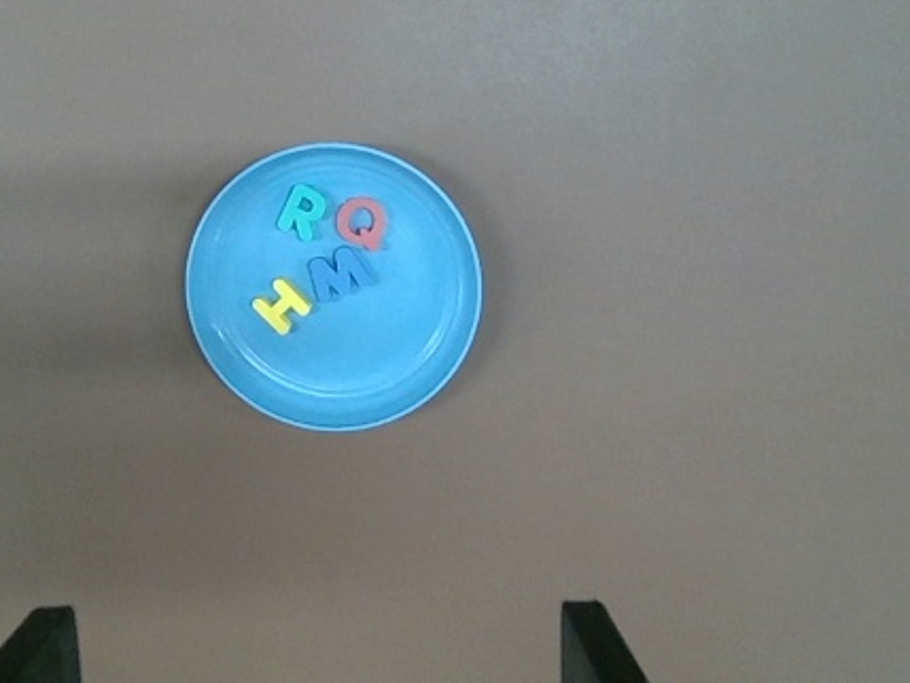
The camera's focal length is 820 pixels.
[INFO] sideways offset of the blue plate at (378, 312) from fingertips: right 1.7 centimeters
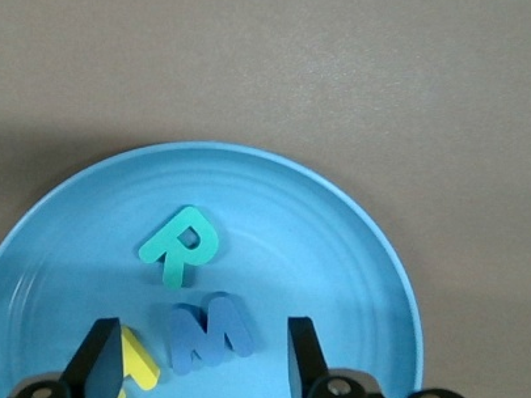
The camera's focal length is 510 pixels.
[INFO] sideways offset of the blue plate at (303, 252) from fingertips: right 4.2 centimeters
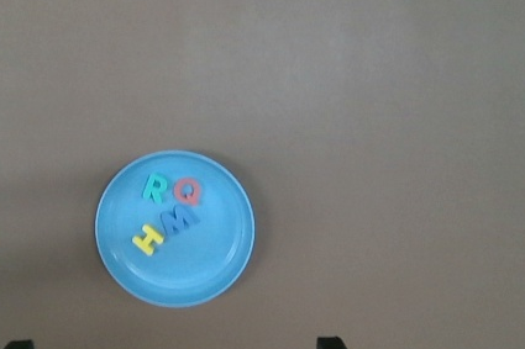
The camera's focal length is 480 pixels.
[INFO] sideways offset of the blue plate at (174, 215) from fingertips: left 2.8 centimeters
